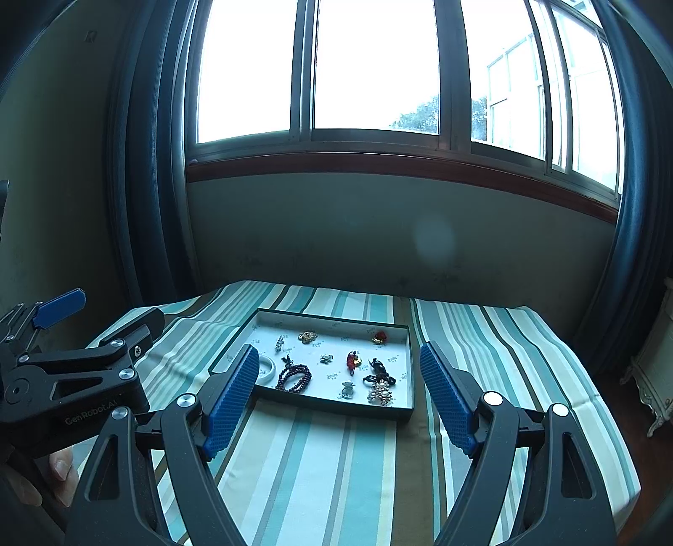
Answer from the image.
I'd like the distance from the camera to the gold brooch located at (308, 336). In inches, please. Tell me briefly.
About 20 inches.
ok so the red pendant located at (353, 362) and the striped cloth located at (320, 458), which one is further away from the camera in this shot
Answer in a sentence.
It would be the red pendant.
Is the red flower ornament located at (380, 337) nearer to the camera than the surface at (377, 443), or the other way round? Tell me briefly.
Closer: the surface at (377, 443)
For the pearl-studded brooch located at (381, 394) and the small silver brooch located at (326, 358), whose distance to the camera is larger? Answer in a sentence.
That's the small silver brooch.
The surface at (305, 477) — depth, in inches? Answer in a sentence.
That's 10 inches.
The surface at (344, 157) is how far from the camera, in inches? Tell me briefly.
31 inches.
